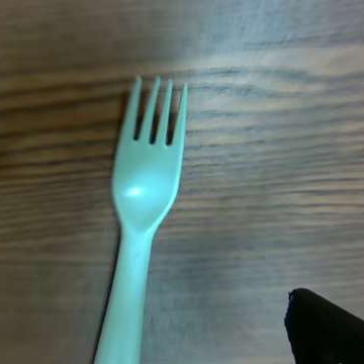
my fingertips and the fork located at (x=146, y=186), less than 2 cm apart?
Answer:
No.
